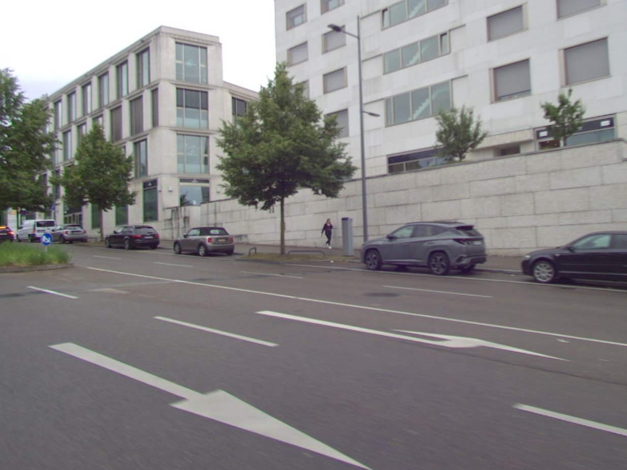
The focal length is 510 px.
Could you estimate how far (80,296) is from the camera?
11.0 meters

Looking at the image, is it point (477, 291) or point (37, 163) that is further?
point (37, 163)

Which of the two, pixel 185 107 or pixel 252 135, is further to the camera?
pixel 185 107

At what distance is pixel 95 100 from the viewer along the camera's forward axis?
5365 centimetres

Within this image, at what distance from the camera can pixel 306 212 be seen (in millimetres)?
30765

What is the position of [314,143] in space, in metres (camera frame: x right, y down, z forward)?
(0.07, -3.80, 21.43)

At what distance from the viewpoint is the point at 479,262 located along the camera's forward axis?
1538cm

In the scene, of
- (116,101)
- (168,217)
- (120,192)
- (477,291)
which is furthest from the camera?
(116,101)

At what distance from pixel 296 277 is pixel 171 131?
3204 centimetres

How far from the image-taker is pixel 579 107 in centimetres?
2030

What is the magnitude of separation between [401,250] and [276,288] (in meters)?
5.60

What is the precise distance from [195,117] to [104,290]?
143 ft

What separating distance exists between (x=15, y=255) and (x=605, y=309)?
1894cm

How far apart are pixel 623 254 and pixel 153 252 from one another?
82.0 ft

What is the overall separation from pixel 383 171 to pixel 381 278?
1810 centimetres

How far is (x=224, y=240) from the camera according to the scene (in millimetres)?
25619

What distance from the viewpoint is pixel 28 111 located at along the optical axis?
22882mm

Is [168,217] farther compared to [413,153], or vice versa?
[168,217]

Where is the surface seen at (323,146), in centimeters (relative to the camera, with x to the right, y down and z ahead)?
(47, -374, 2180)

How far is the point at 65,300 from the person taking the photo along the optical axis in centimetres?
1068

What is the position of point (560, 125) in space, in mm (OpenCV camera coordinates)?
(10506, -4507, 20521)

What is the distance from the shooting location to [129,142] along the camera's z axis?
48.0m

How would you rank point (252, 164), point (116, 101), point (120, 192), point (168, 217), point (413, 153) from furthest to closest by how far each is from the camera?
point (116, 101) > point (168, 217) > point (120, 192) > point (413, 153) > point (252, 164)
